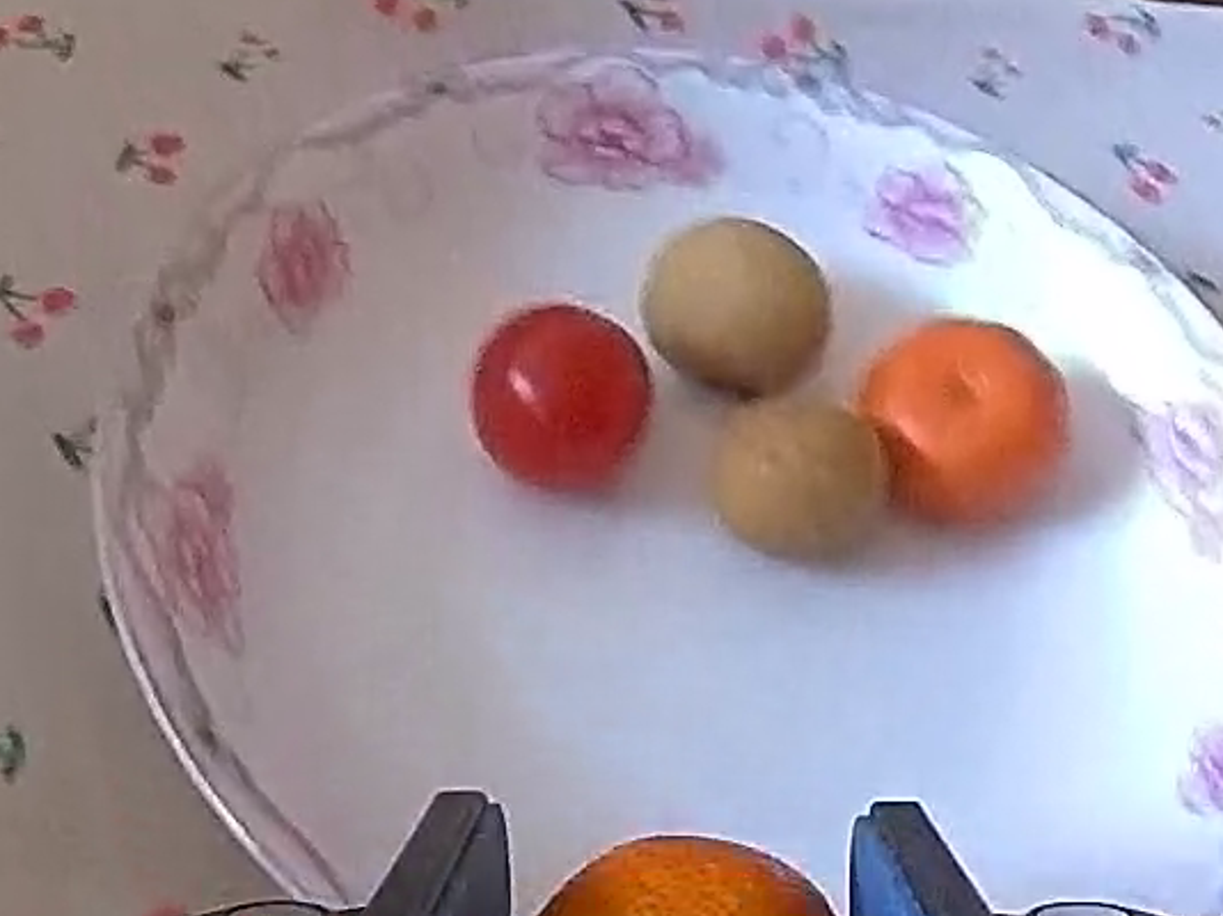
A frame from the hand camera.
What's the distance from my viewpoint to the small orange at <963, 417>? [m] The depth is 0.269 m.
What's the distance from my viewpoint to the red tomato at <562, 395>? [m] The depth is 0.252 m.
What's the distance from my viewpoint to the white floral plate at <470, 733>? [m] The depth is 0.236 m.
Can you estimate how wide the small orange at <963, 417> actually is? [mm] It measures about 32 mm.
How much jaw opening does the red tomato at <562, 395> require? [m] It measures about 0.028 m.
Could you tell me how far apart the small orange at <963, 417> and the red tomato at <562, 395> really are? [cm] approx 6.4 cm
